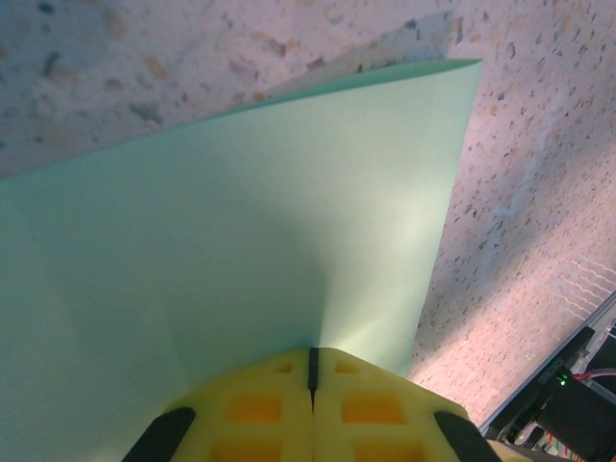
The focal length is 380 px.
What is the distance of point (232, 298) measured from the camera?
0.220 ft

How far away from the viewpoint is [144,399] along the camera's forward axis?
67 millimetres

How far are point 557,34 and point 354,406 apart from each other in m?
0.10

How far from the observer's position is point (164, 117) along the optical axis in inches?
1.85

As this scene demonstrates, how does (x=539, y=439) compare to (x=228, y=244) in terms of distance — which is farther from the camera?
(x=539, y=439)

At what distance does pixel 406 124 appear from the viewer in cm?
7.1

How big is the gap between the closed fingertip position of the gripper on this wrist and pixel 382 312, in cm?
2.4

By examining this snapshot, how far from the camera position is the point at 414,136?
7.4 centimetres

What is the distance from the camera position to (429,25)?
6.6cm

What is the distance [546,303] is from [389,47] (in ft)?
0.78

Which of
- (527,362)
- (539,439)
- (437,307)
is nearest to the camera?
(437,307)

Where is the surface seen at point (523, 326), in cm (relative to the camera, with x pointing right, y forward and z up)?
(13.3, 23.0, -6.0)

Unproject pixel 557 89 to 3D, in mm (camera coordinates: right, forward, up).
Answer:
(73, 108, 41)

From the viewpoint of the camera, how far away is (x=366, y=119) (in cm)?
6.5

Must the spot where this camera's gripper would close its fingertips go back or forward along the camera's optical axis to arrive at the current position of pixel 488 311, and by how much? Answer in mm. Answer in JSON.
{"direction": "forward", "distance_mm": 77}

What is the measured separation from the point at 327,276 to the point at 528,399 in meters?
0.39

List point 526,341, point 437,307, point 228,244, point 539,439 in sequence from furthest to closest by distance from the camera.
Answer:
point 539,439
point 526,341
point 437,307
point 228,244

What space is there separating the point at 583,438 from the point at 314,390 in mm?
417

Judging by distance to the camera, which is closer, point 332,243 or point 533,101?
point 332,243

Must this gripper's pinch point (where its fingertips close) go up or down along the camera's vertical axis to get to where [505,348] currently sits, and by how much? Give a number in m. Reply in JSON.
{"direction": "down", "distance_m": 0.039}

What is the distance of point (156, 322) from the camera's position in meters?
0.06

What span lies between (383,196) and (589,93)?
9.9 cm

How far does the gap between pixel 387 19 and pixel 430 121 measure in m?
0.02

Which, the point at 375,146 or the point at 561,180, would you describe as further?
the point at 561,180

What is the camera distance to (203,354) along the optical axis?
7.0cm

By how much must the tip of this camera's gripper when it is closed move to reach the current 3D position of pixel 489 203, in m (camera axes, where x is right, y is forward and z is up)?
(0.055, 0.023, 0.043)

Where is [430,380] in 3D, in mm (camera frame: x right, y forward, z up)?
(55, 167, -67)
